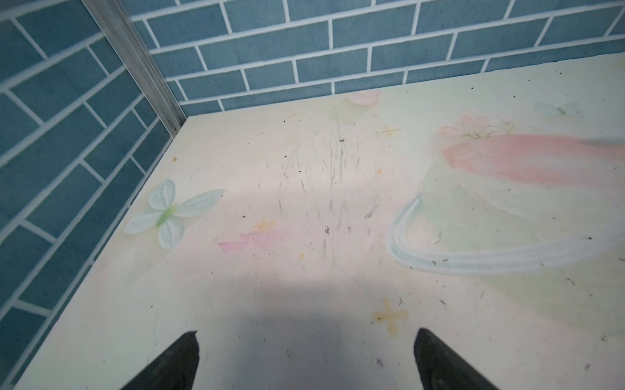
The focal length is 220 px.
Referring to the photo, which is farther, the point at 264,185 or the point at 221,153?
the point at 221,153

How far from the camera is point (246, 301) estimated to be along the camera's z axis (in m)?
0.183

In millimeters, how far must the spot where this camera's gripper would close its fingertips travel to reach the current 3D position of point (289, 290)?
91

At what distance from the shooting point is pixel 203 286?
0.198 metres

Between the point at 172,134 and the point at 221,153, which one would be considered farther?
the point at 172,134

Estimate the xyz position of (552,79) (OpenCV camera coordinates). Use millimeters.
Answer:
(351, -172, 312)

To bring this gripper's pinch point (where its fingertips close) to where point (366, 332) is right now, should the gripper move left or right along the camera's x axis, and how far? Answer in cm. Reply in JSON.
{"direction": "right", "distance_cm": 4.4}

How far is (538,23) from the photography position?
31.6cm

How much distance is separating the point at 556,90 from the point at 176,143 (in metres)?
0.559

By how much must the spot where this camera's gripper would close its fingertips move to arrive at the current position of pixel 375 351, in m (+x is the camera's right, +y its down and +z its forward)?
(0.048, 0.040, 0.054)

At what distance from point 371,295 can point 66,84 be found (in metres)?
0.428

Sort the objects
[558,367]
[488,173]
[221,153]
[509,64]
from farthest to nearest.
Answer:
1. [509,64]
2. [221,153]
3. [488,173]
4. [558,367]

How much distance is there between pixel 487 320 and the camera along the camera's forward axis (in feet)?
0.490

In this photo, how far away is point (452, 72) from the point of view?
366mm

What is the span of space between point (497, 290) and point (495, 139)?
0.582ft

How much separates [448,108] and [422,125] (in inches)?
2.14

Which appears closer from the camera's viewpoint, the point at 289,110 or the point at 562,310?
the point at 562,310

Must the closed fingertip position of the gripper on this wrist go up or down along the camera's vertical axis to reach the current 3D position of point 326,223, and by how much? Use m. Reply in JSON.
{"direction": "up", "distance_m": 0.036}

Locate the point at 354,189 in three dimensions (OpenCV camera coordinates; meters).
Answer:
(0.053, -0.018, 0.238)

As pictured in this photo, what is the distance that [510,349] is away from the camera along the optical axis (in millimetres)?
138

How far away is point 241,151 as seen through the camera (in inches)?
12.58

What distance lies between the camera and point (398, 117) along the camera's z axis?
0.309m

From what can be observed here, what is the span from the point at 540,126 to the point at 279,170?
31.0 centimetres

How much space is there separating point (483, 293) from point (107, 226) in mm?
440

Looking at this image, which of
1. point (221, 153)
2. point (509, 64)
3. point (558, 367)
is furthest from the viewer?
point (509, 64)

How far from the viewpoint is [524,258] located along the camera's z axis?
17.0cm

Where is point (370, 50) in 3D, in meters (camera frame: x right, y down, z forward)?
(0.103, -0.232, 0.346)
